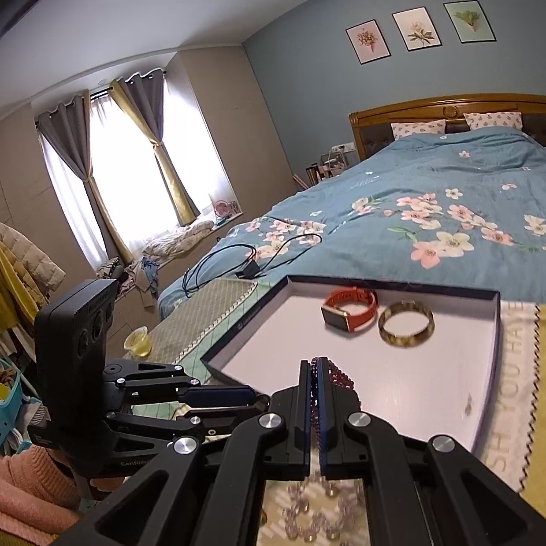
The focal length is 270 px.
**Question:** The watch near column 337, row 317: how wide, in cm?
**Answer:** 6

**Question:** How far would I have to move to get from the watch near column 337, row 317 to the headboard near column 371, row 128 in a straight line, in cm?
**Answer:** 226

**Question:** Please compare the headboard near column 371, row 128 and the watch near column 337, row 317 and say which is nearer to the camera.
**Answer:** watch

